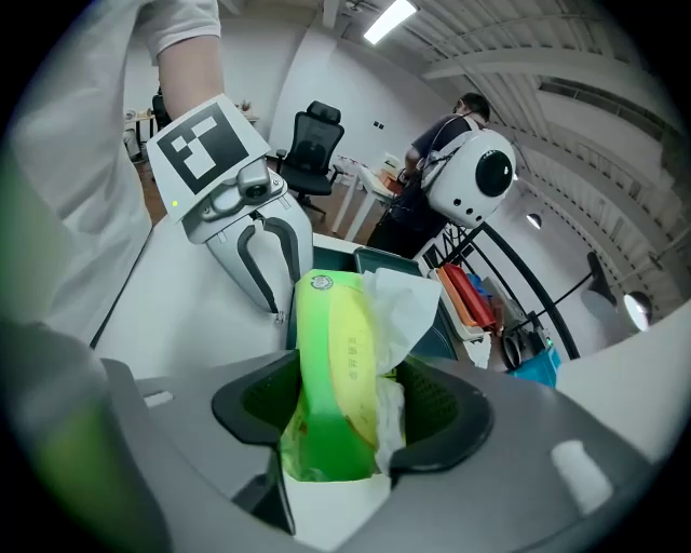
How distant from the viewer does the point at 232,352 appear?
0.165 m

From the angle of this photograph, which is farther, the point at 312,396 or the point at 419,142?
the point at 419,142

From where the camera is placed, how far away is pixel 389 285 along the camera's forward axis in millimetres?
108

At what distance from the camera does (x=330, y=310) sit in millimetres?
114

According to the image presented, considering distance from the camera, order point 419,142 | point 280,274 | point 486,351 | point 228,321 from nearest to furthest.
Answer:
point 228,321 → point 280,274 → point 486,351 → point 419,142

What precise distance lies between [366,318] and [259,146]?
0.509 feet

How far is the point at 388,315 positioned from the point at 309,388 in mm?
67

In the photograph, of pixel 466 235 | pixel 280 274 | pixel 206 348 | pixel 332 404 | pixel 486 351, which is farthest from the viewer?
pixel 466 235

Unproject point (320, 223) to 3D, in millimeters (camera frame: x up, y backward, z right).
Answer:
(589, -1777, -301)

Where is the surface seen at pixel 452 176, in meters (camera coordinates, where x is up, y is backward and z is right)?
(0.396, -0.527, 0.425)

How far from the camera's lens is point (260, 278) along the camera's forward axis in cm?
15.0

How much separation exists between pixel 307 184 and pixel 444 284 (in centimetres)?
141.3

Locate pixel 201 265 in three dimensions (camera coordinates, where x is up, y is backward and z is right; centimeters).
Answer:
(1.7, -21.5, -23.8)

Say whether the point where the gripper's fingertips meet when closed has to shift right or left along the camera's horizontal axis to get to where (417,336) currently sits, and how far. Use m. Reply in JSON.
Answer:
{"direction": "right", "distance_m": 0.050}

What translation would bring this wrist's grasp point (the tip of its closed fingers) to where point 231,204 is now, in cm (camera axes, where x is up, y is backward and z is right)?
(11.1, -0.6, -8.8)

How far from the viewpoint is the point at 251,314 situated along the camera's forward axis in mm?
205

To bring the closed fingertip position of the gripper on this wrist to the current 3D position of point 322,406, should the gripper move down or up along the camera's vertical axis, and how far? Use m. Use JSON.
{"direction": "down", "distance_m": 0.024}

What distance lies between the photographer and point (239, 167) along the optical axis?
0.322 feet

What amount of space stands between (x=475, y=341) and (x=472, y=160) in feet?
2.150

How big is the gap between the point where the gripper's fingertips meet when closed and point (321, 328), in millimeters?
19

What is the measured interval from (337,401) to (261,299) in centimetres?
11.7

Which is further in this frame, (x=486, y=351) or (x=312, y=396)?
(x=486, y=351)

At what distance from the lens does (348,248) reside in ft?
1.268

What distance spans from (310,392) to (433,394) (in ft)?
0.228

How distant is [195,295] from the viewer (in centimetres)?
18.4

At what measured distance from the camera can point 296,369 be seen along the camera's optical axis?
3.72 inches

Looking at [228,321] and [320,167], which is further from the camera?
[320,167]
